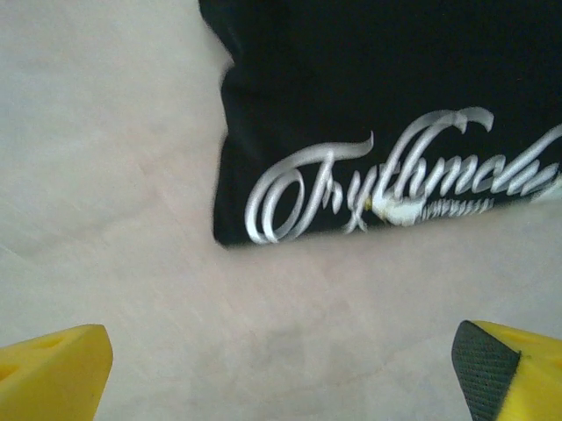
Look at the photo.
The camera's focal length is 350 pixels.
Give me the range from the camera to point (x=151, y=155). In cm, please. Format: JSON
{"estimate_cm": 23.7}
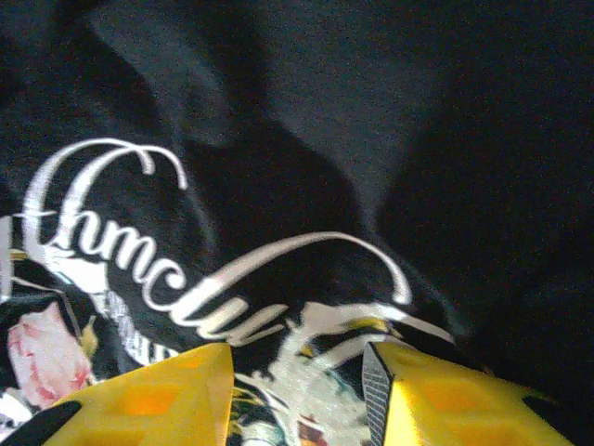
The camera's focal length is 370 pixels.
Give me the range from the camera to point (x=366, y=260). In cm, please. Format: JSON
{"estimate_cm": 9.3}
